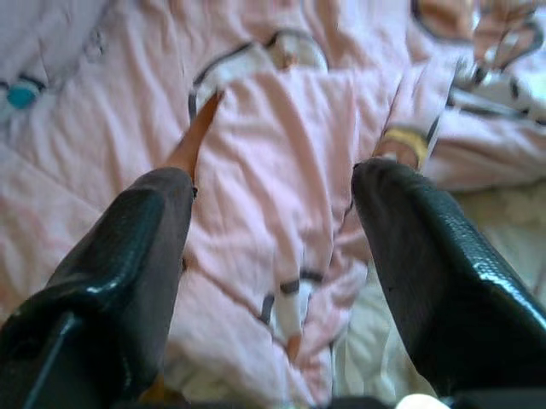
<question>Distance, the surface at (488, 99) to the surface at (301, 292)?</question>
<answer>The direct distance between the surface at (488, 99) and the surface at (301, 292) works out to 26.0 centimeters.</answer>
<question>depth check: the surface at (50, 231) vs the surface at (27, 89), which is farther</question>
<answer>Ranking the surface at (50, 231) and the surface at (27, 89) by depth, the farther comes out as the surface at (27, 89).</answer>
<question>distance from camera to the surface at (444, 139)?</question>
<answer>The distance between the lens and the surface at (444, 139) is 29.9 centimeters.</answer>
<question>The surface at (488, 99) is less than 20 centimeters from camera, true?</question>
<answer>No.</answer>
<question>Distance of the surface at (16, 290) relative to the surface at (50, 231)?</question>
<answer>The distance from the surface at (50, 231) to the surface at (16, 290) is 5.9 centimeters.</answer>
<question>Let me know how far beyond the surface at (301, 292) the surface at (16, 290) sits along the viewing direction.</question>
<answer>Compared with the surface at (301, 292), the surface at (16, 290) is farther from the lens by 5.0 centimeters.</answer>
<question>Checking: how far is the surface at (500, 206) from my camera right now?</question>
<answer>The camera is separated from the surface at (500, 206) by 33.8 centimeters.</answer>
